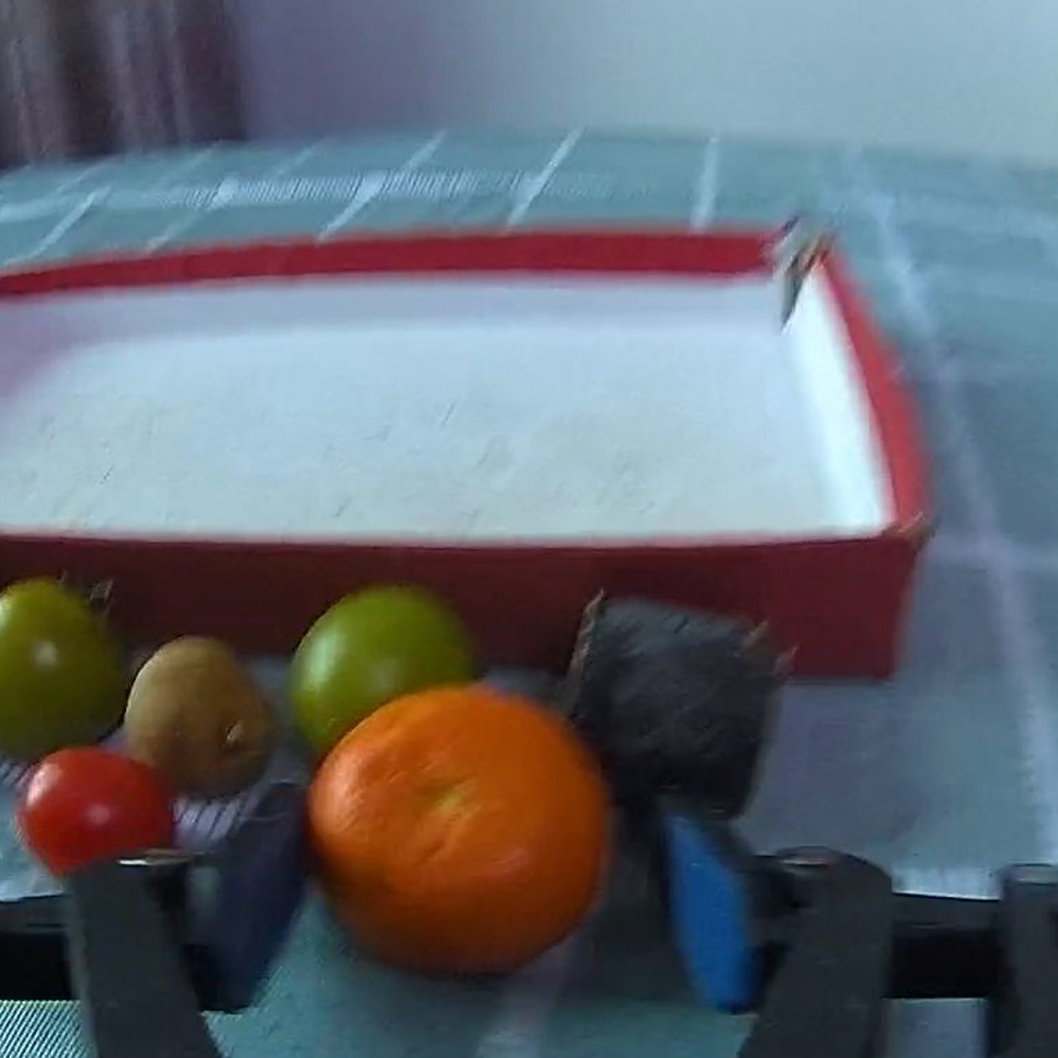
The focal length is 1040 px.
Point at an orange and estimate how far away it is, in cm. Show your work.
Pixel: (458, 814)
Opposite edges: (458, 685), (458, 974)
Span in pixels = 974 - 685 = 289 px
Real span: about 4.2 cm
Distance = focal length * real span / span in pixels = 1040 * 4.2 / 289 = 15.1 cm
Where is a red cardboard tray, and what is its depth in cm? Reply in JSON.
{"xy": [542, 420], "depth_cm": 29.9}
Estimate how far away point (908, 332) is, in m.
0.345
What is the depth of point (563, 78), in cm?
114.9
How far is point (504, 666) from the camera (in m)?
0.207
